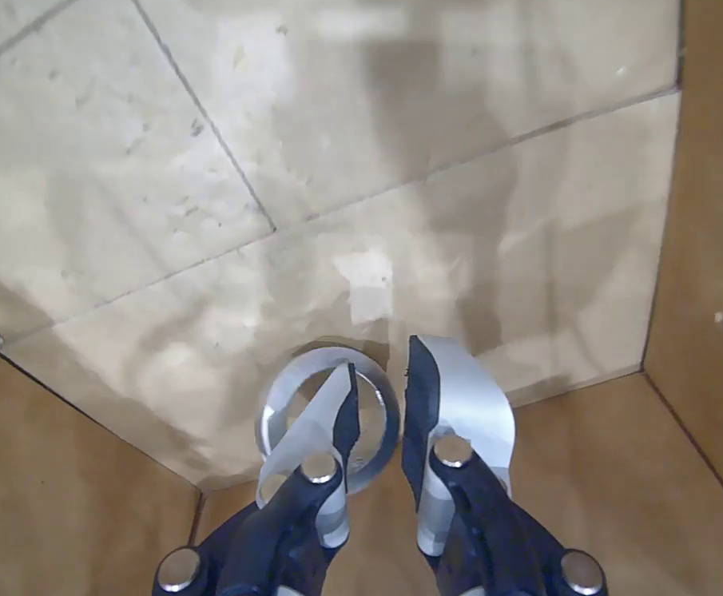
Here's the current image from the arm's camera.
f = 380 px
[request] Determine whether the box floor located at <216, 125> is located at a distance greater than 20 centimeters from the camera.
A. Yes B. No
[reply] B. No
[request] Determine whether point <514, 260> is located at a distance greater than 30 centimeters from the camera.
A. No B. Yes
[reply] A. No
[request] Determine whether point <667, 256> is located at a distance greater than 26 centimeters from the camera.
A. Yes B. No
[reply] B. No
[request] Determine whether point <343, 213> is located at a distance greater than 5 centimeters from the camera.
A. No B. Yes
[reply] B. Yes
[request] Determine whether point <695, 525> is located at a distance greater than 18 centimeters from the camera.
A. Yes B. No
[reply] B. No
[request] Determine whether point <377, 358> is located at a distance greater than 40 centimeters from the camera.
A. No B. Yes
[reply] A. No
